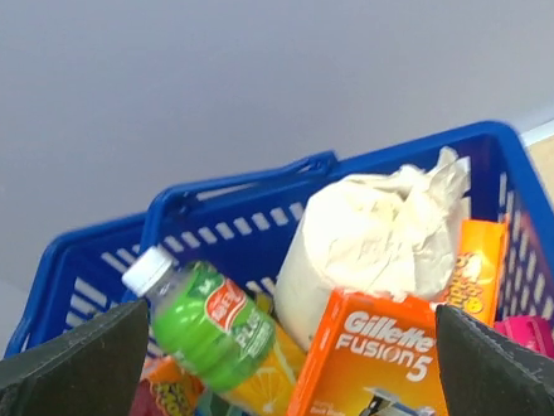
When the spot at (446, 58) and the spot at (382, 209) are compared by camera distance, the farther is the spot at (446, 58).
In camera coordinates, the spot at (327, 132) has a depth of 532mm.
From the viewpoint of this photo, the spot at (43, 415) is 94mm away.
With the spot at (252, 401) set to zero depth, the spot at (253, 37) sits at 120mm.
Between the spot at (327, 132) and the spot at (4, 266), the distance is 405mm.
